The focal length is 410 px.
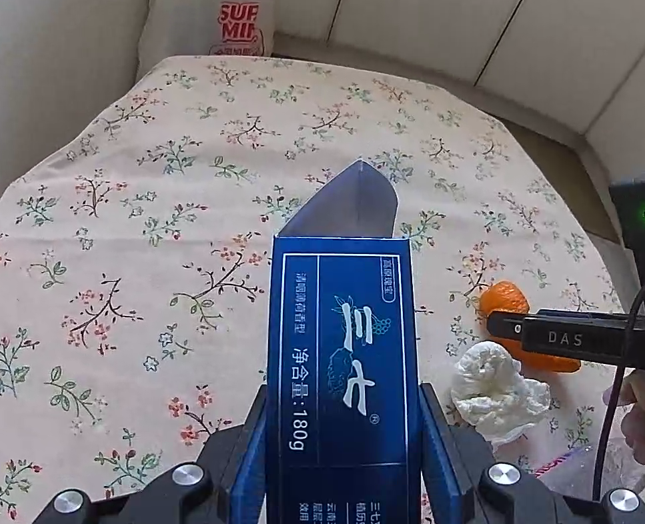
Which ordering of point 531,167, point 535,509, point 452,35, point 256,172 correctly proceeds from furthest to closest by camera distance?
point 452,35
point 531,167
point 256,172
point 535,509

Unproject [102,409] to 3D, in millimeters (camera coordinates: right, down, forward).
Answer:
(-130, 83, 205)

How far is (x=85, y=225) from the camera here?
27.4cm

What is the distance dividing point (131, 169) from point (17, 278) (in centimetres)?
13.3

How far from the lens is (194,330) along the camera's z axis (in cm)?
24.8

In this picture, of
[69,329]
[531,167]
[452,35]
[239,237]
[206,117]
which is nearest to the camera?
[69,329]

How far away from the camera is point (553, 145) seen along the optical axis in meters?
1.081

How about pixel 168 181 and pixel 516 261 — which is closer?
pixel 168 181

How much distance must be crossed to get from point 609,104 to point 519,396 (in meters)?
1.132

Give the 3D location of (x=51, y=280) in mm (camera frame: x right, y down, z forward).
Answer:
(-190, 9, 242)

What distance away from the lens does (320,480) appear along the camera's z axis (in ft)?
0.317

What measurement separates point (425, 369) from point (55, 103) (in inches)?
24.23

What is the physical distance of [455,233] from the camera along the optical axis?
35.1 cm

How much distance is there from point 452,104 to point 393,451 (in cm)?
50.8

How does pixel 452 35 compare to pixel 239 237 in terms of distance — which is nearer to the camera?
pixel 239 237

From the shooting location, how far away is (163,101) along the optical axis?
14.78 inches

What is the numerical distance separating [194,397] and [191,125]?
0.254m

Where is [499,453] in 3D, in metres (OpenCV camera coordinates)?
(0.120, 0.129, 0.239)

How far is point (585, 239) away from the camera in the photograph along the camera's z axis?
0.414m

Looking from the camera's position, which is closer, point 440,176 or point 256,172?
point 256,172

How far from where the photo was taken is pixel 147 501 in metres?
0.064

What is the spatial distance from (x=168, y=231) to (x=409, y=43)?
2.886 feet

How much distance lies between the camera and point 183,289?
263 millimetres
